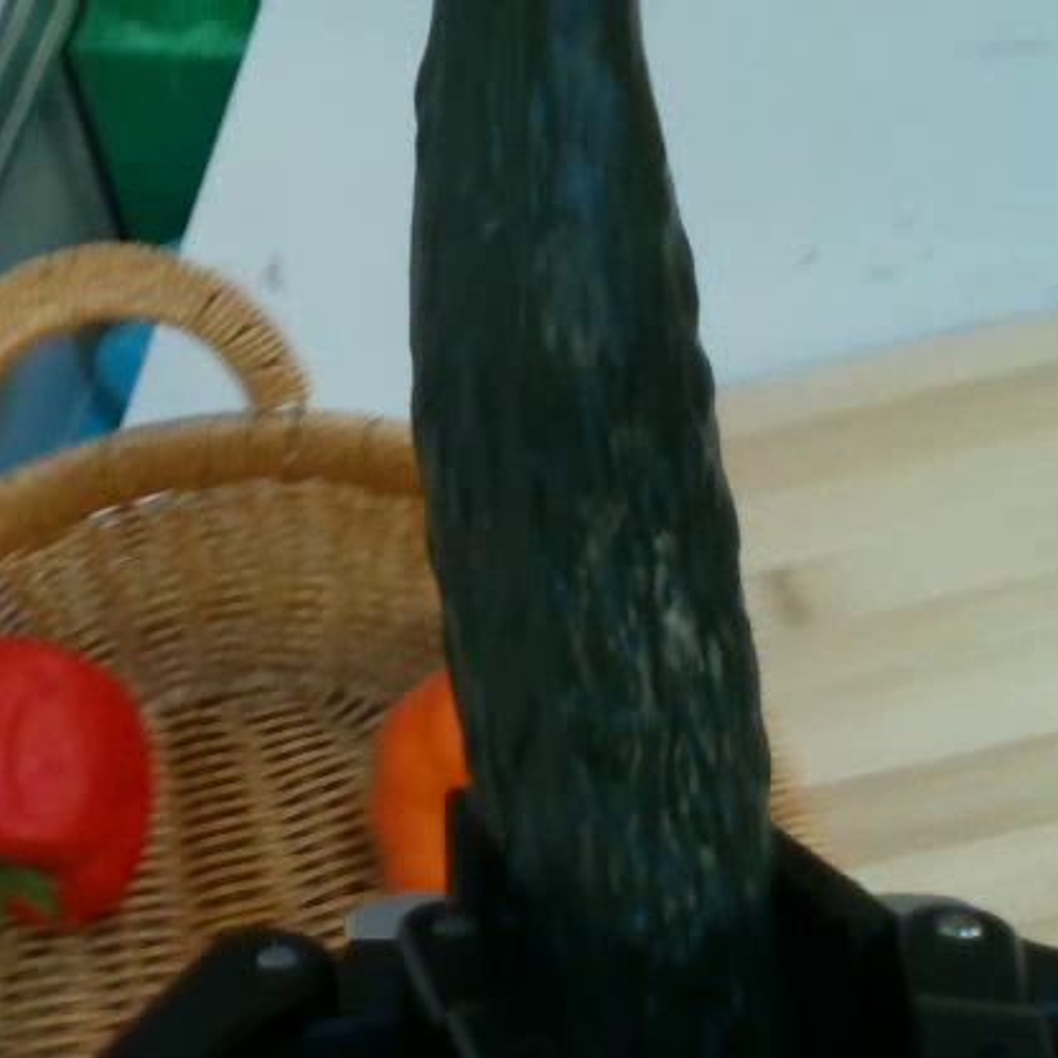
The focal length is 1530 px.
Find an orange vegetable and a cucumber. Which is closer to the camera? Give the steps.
Orange vegetable: pixel (420, 769), depth ≈ 36.5 cm
Cucumber: pixel (586, 540), depth ≈ 14.3 cm
Comparison: 14.3 < 36.5
Closer: cucumber
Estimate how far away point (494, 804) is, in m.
0.15
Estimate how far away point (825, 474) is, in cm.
47.9
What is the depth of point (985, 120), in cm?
56.0
